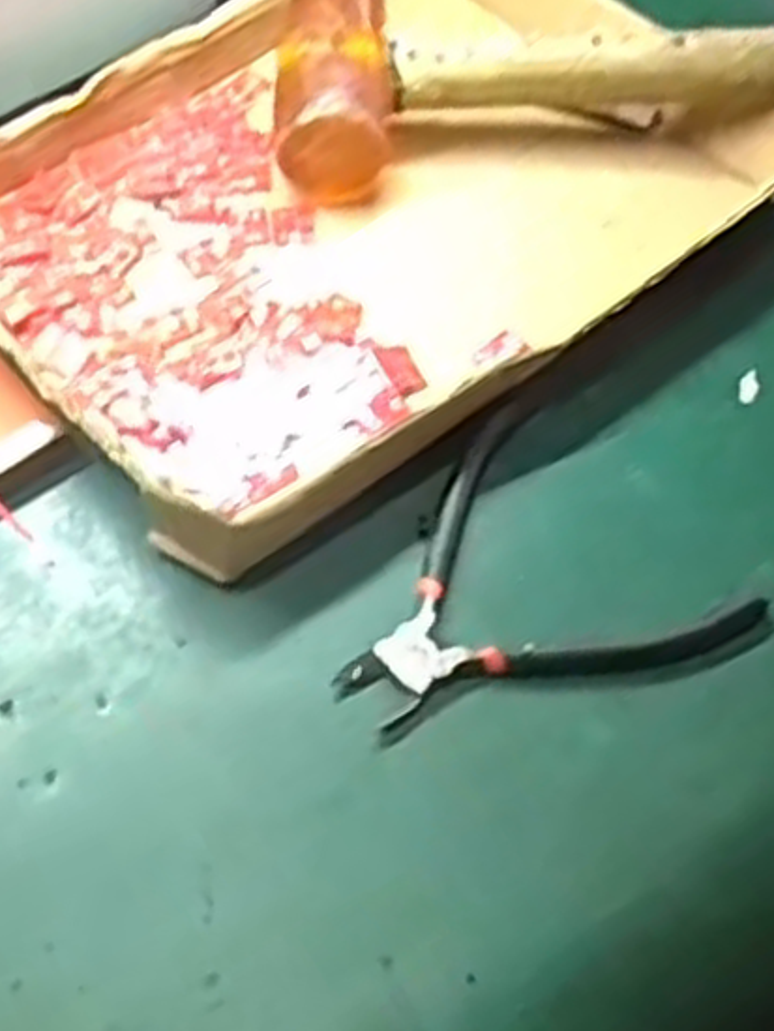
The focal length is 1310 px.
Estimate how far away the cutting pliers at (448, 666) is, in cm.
47.0
